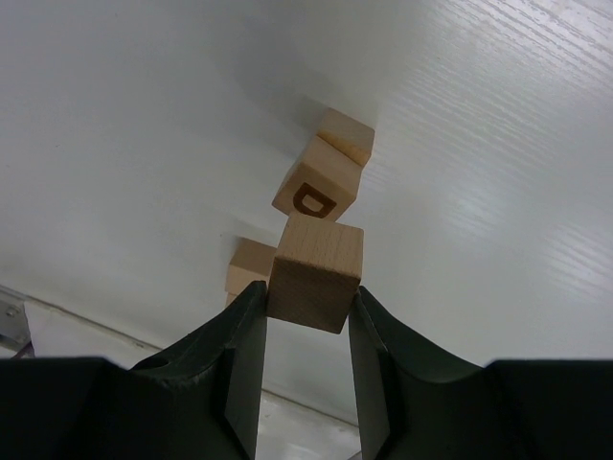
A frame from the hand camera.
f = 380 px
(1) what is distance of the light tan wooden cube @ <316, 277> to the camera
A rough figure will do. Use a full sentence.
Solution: The z-distance from the camera to the light tan wooden cube @ <316, 277> is 13 centimeters.
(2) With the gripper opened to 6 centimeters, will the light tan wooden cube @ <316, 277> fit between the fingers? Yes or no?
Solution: Yes
